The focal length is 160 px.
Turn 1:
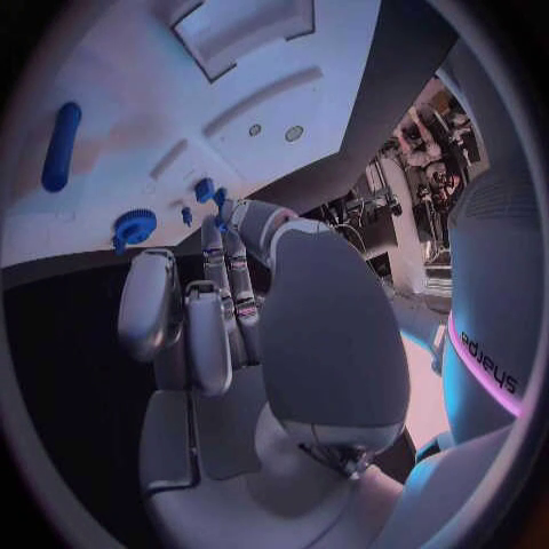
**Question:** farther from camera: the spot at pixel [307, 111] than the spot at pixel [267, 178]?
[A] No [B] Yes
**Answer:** A

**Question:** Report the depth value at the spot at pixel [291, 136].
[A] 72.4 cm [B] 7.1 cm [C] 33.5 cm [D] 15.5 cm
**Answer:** D

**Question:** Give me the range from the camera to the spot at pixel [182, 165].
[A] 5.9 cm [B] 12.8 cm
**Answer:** B

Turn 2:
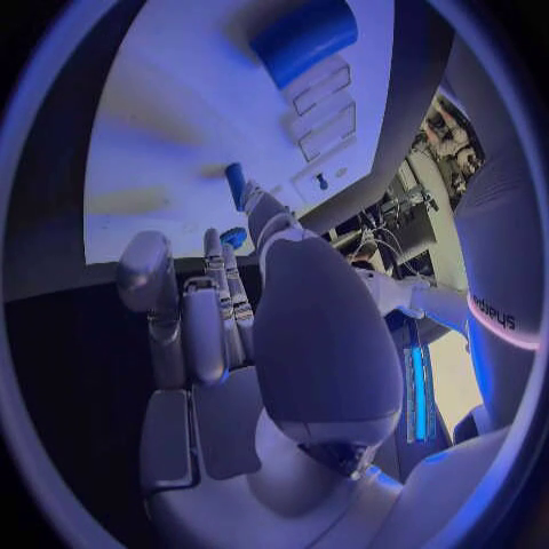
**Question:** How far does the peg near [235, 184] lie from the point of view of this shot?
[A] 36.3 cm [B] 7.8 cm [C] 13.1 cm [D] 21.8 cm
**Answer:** C

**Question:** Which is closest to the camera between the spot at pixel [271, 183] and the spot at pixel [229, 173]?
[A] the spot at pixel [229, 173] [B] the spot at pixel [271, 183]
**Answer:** A

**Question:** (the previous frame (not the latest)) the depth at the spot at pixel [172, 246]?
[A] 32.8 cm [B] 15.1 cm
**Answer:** A

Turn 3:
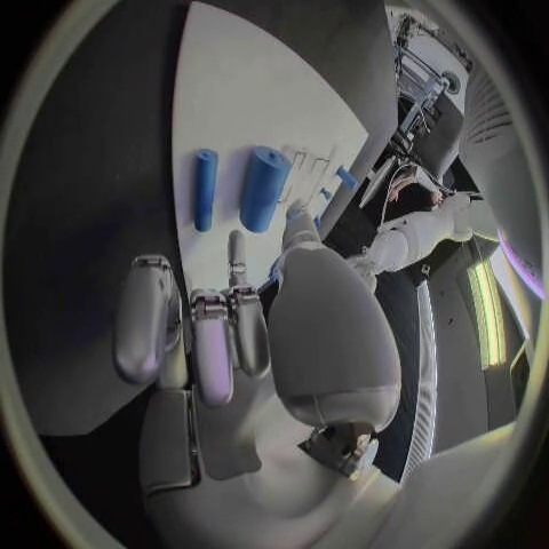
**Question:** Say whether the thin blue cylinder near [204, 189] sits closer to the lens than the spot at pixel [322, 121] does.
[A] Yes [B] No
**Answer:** A

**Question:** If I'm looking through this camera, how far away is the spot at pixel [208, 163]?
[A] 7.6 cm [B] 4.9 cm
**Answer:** A

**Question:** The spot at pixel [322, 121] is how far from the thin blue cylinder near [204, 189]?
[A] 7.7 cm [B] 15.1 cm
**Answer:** B

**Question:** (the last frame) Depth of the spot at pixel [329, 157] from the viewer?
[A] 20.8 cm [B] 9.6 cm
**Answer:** A

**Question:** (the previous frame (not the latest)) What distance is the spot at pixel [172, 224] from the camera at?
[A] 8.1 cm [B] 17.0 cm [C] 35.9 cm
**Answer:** B

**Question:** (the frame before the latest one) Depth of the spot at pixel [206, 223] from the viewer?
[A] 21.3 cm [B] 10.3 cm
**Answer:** A

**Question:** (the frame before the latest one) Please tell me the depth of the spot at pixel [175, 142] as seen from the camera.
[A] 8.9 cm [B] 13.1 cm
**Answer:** A

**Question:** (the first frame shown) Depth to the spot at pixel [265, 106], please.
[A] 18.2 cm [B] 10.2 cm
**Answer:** B

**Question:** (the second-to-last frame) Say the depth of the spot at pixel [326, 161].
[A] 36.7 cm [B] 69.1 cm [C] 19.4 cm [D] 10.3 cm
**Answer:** C

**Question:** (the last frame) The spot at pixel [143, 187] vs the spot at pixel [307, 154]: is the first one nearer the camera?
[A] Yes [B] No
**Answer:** A

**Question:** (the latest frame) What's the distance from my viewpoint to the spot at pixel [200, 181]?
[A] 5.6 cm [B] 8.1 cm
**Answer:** B

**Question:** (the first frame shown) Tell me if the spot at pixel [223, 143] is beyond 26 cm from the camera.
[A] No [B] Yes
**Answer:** A

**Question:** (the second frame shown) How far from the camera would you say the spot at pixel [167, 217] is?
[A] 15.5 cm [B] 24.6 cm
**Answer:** A

